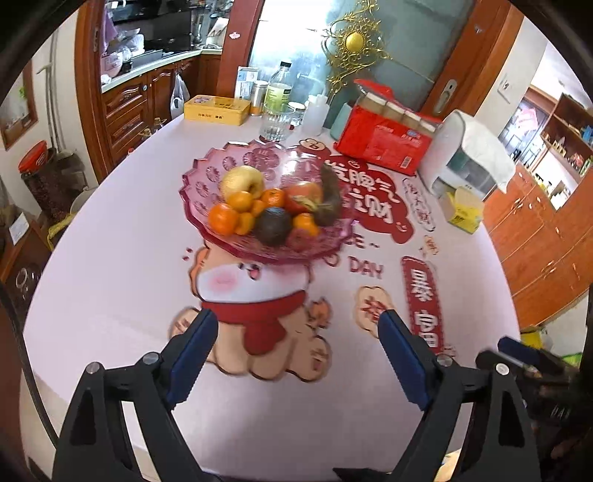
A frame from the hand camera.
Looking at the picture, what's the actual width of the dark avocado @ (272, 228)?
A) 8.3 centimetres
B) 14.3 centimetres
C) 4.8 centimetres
C
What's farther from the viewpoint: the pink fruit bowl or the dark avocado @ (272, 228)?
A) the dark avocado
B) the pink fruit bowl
B
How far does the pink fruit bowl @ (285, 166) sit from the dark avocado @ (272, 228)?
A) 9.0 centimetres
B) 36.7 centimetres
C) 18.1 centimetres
C
